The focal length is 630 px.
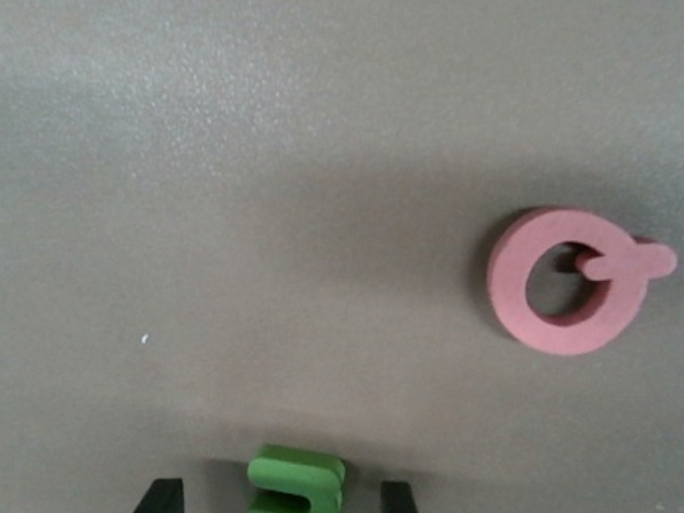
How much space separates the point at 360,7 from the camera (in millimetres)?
142

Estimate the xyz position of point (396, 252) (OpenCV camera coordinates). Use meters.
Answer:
(0.013, -0.001, 0.149)

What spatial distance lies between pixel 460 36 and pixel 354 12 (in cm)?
2.4

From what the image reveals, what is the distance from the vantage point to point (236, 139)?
0.149 m

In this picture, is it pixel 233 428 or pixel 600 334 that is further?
pixel 233 428

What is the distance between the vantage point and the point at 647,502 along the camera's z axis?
15.2 centimetres

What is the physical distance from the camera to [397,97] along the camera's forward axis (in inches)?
5.66

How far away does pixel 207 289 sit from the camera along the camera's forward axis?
0.156m

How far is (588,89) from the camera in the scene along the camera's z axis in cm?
13.9

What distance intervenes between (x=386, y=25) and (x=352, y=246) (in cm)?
5.0

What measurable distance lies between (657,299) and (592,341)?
19 mm

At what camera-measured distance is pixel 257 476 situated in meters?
0.154

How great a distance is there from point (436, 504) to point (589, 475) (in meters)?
0.038

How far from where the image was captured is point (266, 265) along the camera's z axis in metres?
0.153

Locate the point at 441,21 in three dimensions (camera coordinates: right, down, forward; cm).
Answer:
(2.1, -5.1, 14.0)

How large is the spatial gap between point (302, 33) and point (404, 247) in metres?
0.054

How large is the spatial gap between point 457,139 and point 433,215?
18mm

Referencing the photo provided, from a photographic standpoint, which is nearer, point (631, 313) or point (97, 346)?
point (631, 313)

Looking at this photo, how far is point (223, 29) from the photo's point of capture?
0.477ft

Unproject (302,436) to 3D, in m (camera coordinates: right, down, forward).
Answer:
(-0.010, 0.047, 0.159)
